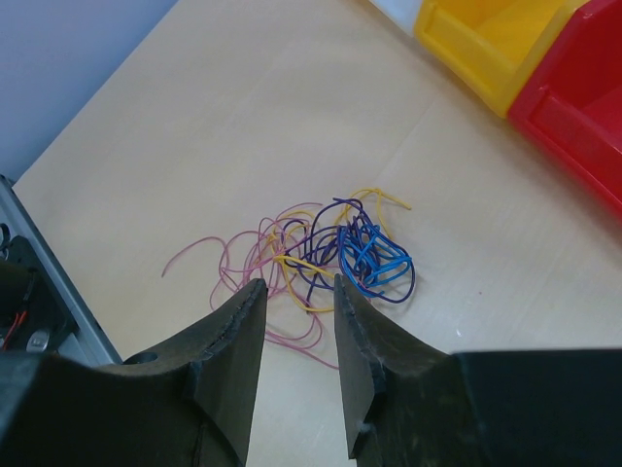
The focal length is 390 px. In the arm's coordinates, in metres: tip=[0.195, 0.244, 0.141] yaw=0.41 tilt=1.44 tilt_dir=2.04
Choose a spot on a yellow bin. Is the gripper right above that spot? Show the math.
Yellow bin: at (512, 34)
Spot straight below the gripper: (383, 358)
Offset right in the picture ≈ 0.137 m
Offset up in the picture ≈ 0.238 m
Picture right, in the arm's axes = (cos(yaw), sin(yaw)) = (cos(0.41), sin(0.41)) = (0.917, 0.399)
Picture up, in the arm's axes = (-sin(yaw), cos(yaw)) = (-0.399, 0.917)
Move = offset right × picture right + offset up × picture up = 0.137 × (0.917, 0.399) + 0.238 × (-0.399, 0.917) = (0.031, 0.273) m
New position = tip + move = (0.195, 0.244) + (0.031, 0.273) = (0.226, 0.517) m
Length of the move = √(0.031² + 0.273²) = 0.275 m
Lined up (within 0.02 m)? 0.275 ≥ 0.02, so no
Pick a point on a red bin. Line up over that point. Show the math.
Red bin: at (567, 109)
Spot straight below the gripper: (383, 358)
Offset right in the picture ≈ 0.133 m
Offset up in the picture ≈ 0.110 m
Picture right, in the arm's axes = (cos(yaw), sin(yaw)) = (cos(0.41), sin(0.41)) = (0.917, 0.399)
Picture up, in the arm's axes = (-sin(yaw), cos(yaw)) = (-0.399, 0.917)
Move = offset right × picture right + offset up × picture up = 0.133 × (0.917, 0.399) + 0.110 × (-0.399, 0.917) = (0.078, 0.154) m
New position = tip + move = (0.195, 0.244) + (0.078, 0.154) = (0.273, 0.398) m
Length of the move = √(0.078² + 0.154²) = 0.173 m
Lined up before moving (within 0.02 m)? 0.173 ≥ 0.02, so no
